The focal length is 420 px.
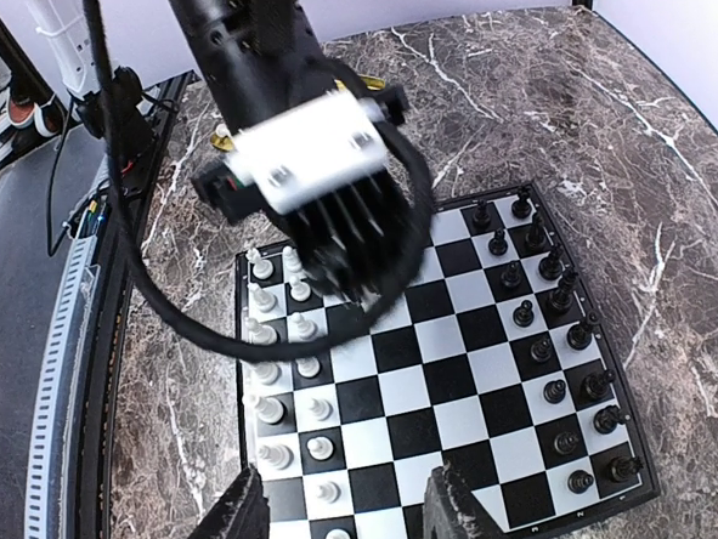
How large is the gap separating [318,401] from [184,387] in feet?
0.437

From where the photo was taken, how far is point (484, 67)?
1.589ft

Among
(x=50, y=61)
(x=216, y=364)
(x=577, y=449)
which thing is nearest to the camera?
(x=577, y=449)

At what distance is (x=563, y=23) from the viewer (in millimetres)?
525

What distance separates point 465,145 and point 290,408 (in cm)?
30.8

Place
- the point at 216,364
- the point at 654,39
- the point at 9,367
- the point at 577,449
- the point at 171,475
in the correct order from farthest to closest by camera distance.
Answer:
the point at 654,39, the point at 9,367, the point at 216,364, the point at 171,475, the point at 577,449

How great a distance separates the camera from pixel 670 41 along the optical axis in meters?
0.415

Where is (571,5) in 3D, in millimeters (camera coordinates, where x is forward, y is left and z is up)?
(555, -369, 454)

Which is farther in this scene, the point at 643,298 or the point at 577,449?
the point at 643,298

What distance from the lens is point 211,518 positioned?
0.067 m

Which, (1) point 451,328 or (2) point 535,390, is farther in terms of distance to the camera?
(1) point 451,328

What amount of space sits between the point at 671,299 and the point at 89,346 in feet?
1.828

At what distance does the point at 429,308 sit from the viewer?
0.307m

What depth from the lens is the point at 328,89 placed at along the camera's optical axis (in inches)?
6.57

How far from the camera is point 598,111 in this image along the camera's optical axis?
16.11 inches

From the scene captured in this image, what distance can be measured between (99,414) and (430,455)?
1.002 feet

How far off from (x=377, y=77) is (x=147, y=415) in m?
0.478

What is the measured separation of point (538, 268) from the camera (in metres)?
0.306

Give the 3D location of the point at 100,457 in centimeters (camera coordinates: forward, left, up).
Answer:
(30.5, 23.7, -17.2)

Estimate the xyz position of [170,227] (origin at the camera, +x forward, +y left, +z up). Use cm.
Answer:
(43.6, 21.2, 4.8)

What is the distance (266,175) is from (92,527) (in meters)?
0.363

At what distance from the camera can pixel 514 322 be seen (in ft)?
0.944

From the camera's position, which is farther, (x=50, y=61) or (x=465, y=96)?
(x=50, y=61)
